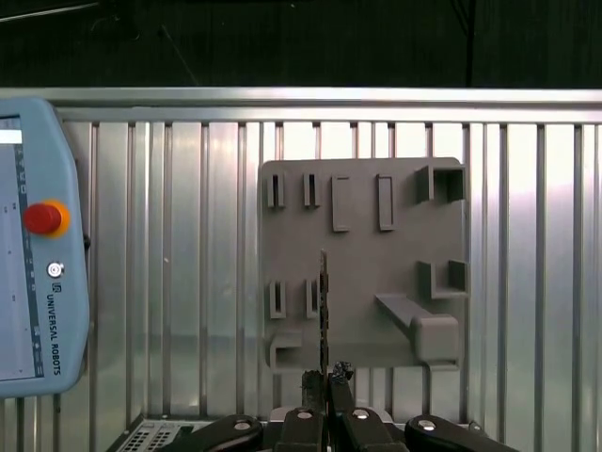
1. Tell me the distance from the viewpoint to the spot at pixel (587,25).
121.5 cm.
2. Tell me the distance from the viewpoint to the spot at pixel (372,253).
38.7 cm.
3. Tell me the distance from the viewpoint to the spot at pixel (86,308).
36.2 cm.
4. Tell me the distance from the viewpoint to the spot at pixel (292,362).
36.0 cm.
5. Tell me the distance from the viewpoint to the spot at pixel (235,40).
120.6 cm.
